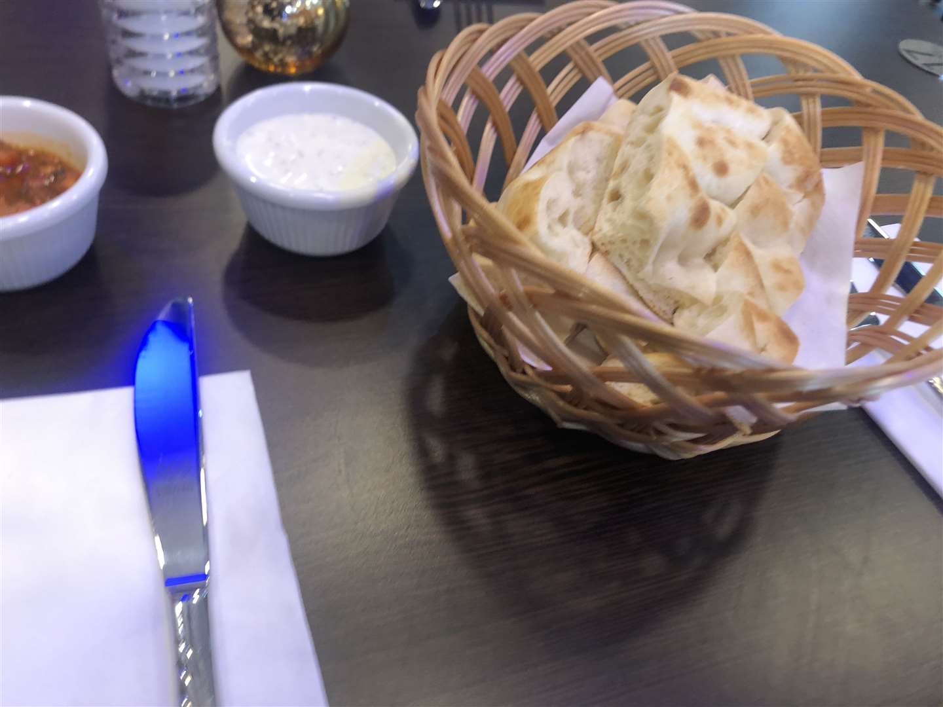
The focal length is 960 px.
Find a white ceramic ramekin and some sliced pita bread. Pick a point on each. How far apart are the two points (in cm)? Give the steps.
White ceramic ramekin: pixel (310, 207), depth ≈ 39.7 cm
Sliced pita bread: pixel (564, 194), depth ≈ 37.9 cm
Gap in the image plane ≈ 10.3 cm
Depth gap = 39.7 − 37.9 = 1.8 cm
Distance = √(gap in the image plane² + depth gap²) = √(10.3² + 1.8²) = 10.5 cm
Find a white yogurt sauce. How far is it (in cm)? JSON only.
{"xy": [315, 153], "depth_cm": 43.6}
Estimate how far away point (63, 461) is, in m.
0.346
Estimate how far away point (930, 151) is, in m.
0.420
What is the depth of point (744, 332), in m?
0.361
